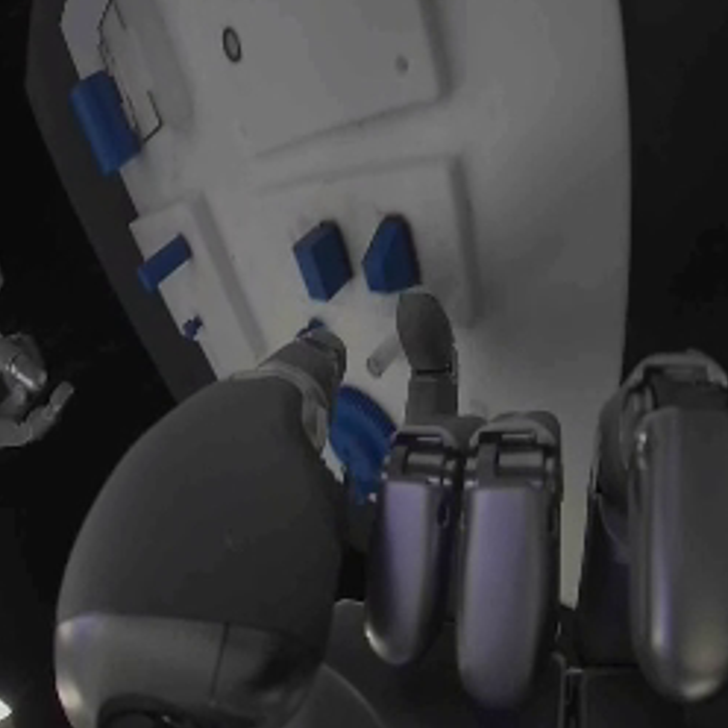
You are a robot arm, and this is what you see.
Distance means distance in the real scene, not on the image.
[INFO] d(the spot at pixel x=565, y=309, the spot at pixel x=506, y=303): 22mm.
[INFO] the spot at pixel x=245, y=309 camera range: 267mm.
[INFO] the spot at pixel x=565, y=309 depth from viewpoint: 119mm.
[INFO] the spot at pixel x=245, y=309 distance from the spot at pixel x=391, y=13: 200mm.
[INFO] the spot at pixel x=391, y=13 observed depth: 96mm.
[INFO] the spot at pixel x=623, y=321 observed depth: 106mm.
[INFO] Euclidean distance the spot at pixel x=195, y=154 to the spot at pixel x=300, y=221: 100mm.
